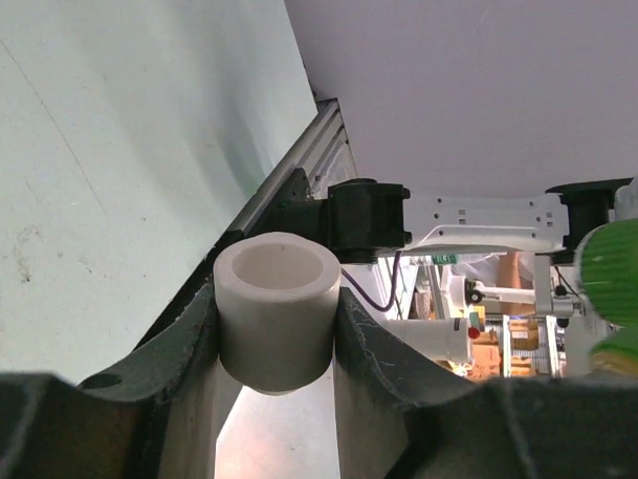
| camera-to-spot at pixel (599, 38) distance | 610 millimetres |
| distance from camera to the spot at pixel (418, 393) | 69 millimetres |
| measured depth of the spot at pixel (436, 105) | 720 millimetres |
